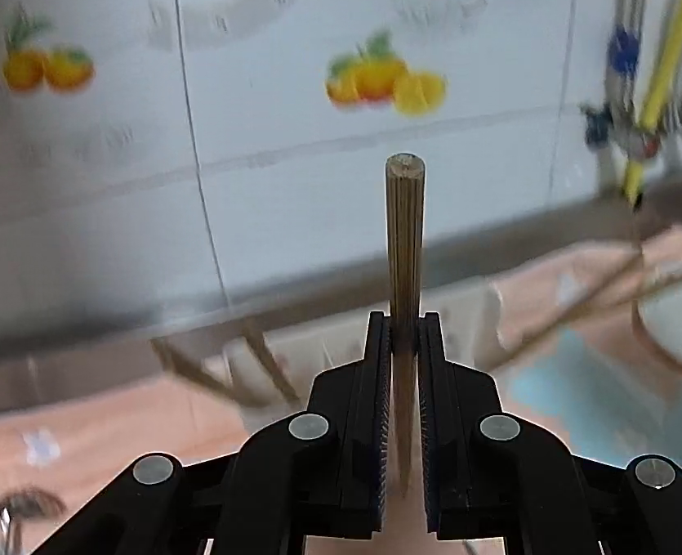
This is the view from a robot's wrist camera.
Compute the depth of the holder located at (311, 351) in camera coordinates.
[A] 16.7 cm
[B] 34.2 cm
[B]
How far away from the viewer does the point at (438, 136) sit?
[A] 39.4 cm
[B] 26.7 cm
[A]
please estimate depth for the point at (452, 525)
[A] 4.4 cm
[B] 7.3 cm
[B]
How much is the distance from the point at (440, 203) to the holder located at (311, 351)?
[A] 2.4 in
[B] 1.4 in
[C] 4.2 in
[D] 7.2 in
[D]
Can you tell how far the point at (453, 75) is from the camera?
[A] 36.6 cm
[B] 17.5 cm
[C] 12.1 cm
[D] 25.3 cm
[A]
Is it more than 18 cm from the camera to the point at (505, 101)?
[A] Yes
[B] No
[A]
